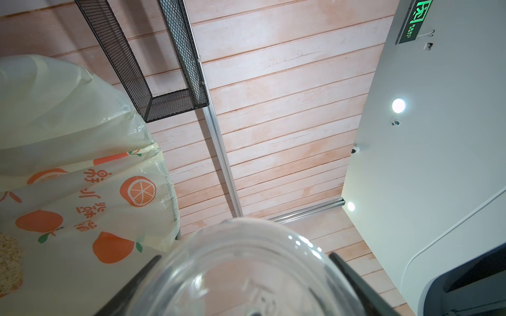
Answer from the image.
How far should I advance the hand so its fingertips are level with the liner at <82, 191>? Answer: Around 15.2 cm
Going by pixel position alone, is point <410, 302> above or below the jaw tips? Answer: Below
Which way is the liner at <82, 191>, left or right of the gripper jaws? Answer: Left
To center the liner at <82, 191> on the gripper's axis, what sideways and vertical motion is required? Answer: Left by 24.4 cm and down by 6.6 cm
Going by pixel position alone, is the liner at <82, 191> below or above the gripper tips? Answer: Above
